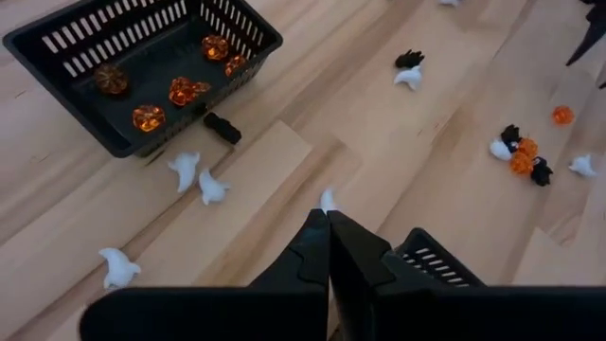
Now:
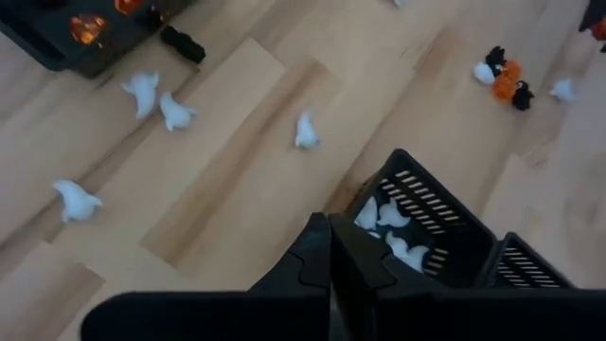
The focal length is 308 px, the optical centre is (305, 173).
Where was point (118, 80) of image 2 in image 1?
[165, 158]
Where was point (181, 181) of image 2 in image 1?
[211, 251]
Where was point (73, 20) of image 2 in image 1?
[135, 111]
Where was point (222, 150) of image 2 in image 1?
[250, 222]
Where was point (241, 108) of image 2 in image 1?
[270, 183]
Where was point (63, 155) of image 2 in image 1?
[112, 225]
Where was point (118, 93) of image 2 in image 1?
[164, 170]
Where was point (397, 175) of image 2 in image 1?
[417, 252]
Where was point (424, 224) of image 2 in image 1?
hidden
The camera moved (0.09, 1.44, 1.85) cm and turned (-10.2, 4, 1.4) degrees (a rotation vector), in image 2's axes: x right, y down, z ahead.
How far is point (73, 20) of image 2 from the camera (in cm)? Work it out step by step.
In image 1: (135, 111)
Lens distortion: small
Without the rotation = (135, 111) rotated by (10.2, -4, -1.4) degrees = (93, 52)
Parallax in y = 52 - 20 = 32 px
Pixels from centre = 52 - 173 = -121 px
Depth = (focal length · move down - pixels from centre · move ahead) / parallax = (308 · 1.44 - (-121) · 1.85) / 32 = (443.52 - (-223.85)) / 32 = 667.37 / 32 = 20.9 cm
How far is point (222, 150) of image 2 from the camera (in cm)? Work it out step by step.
In image 1: (250, 222)
Lens distortion: small
Without the rotation = (250, 222) rotated by (10.2, -4, -1.4) degrees = (229, 169)
Parallax in y = 169 - 150 = 19 px
Pixels from centre = 169 - 173 = -4 px
Depth = (focal length · move down - pixels from centre · move ahead) / parallax = (308 · 1.44 - (-4) · 1.85) / 19 = (443.52 - (-7.4)) / 19 = 450.92 / 19 = 23.7 cm
